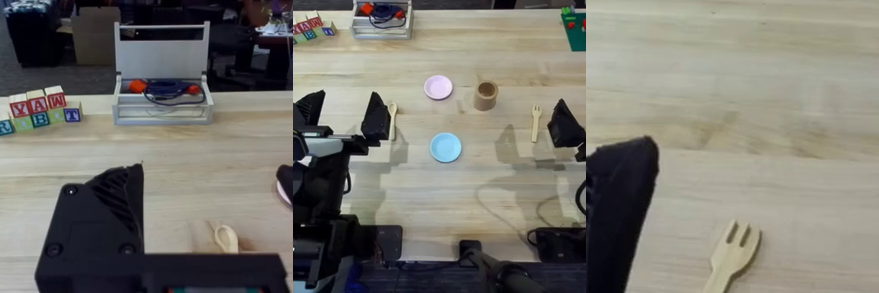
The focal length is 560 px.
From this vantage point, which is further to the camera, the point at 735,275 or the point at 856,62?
the point at 856,62

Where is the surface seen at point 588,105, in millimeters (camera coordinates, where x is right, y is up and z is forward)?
(-113, 33, 455)

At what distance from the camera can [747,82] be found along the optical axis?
0.466 metres

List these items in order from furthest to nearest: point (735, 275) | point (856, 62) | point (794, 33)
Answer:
point (794, 33), point (856, 62), point (735, 275)

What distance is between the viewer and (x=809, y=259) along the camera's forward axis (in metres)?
0.337

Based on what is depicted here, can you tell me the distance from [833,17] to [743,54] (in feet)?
0.350

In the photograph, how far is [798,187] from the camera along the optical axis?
14.93 inches

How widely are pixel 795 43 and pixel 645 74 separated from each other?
0.137 metres

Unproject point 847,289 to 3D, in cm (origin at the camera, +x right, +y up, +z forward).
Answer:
(6.6, -8.1, 32.2)

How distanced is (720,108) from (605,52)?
5.23 inches

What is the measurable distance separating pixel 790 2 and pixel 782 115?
0.177 m

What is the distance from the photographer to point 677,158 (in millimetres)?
406

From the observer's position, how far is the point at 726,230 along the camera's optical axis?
0.353m

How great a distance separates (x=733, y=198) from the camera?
37.6 cm

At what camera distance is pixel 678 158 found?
1.331ft

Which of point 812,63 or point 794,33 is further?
point 794,33

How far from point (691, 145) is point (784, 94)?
3.56 inches

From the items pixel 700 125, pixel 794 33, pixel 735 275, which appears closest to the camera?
pixel 735 275

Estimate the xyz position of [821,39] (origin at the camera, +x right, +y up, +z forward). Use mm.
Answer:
(82, 99, 507)

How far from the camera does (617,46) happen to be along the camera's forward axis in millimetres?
513

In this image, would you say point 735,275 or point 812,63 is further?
point 812,63

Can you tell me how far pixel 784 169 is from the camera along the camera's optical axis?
1.285ft

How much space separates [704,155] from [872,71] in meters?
0.167
